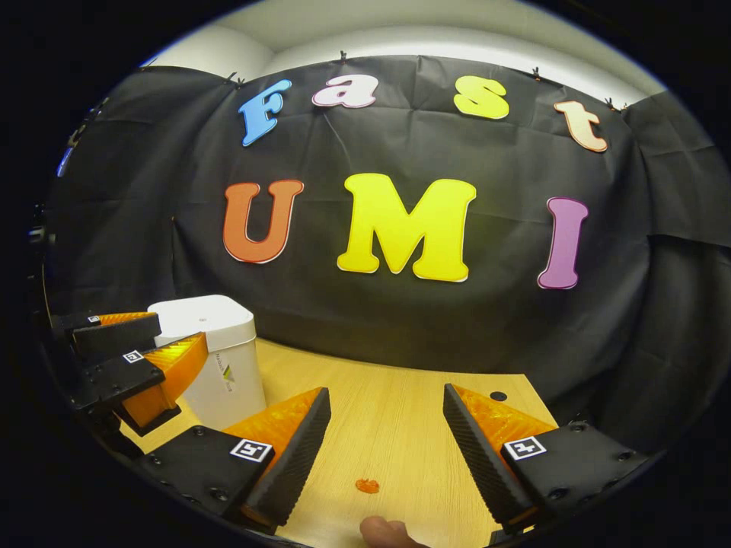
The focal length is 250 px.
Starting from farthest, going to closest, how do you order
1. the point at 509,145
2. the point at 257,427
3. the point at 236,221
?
the point at 236,221 → the point at 509,145 → the point at 257,427

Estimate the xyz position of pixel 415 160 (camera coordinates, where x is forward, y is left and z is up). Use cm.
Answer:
(60.8, -13.3, 36.5)

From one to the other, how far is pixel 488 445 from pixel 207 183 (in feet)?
3.713

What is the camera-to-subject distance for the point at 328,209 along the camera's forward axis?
2.243 feet

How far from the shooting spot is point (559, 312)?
550 millimetres

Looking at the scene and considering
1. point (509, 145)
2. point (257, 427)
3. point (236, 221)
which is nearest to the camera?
point (257, 427)

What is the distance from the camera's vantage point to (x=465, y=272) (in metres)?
0.612

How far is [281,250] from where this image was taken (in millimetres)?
735

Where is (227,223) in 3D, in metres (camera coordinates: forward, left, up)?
(0.775, 0.510, 0.211)

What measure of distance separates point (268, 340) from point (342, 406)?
0.442m

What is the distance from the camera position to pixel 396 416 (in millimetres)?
478

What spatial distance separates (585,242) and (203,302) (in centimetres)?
102.6

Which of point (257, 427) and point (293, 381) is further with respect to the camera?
point (293, 381)

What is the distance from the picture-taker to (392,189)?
63.1 cm

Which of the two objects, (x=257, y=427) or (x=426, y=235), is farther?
(x=426, y=235)

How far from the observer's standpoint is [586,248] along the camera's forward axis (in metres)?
0.501

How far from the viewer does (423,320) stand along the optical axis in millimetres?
666

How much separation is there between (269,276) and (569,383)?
3.704 ft

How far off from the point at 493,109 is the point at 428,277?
0.666 meters

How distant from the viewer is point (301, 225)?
0.710m

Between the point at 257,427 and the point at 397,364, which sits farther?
the point at 397,364

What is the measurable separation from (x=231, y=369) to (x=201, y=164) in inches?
39.06

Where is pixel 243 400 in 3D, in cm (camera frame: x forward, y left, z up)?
(39.1, 25.9, -28.8)
